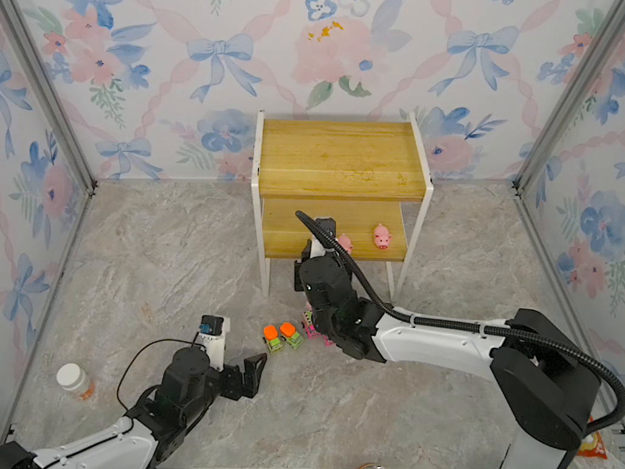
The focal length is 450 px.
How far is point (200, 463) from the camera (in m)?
0.799
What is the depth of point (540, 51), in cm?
97.1
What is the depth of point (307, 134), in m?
0.846
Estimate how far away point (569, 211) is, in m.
1.074
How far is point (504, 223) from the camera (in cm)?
114.4
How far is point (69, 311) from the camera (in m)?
0.990
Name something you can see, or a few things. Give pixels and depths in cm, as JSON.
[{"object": "pink toy pig", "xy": [382, 235], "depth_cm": 88.2}, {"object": "white capped pill bottle", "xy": [72, 376], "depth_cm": 81.9}]
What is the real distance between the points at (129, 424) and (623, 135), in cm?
104.7
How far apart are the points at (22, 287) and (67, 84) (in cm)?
45.9
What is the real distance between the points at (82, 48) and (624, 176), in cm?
113.8
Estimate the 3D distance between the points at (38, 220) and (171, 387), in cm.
60.0
